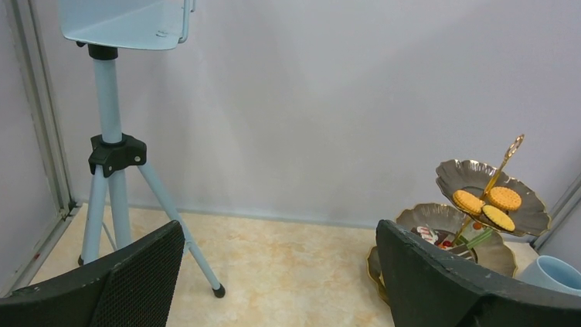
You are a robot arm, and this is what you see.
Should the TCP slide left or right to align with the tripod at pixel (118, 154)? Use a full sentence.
The lateral correction needed for the tripod at pixel (118, 154) is to the left.
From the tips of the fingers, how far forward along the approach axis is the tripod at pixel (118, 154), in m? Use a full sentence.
Depth-wise, along the approach, the tripod at pixel (118, 154) lies in front of the fingers by 0.169 m.
